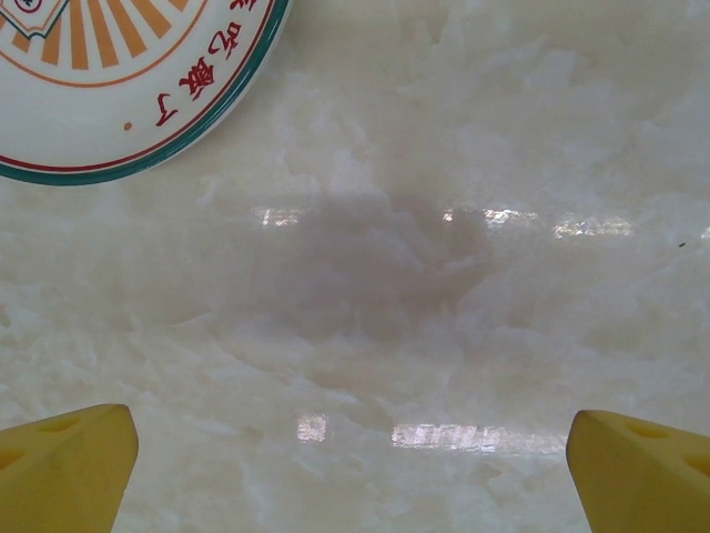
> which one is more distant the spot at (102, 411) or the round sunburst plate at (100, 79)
the round sunburst plate at (100, 79)
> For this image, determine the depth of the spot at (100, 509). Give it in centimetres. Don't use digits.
eight centimetres
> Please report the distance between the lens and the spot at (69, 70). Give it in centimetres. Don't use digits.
eighteen centimetres
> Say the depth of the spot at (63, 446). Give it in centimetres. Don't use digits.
seven centimetres
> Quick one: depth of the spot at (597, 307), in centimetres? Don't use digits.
nineteen centimetres
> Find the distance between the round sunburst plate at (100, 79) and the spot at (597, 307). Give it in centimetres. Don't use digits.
twenty-four centimetres
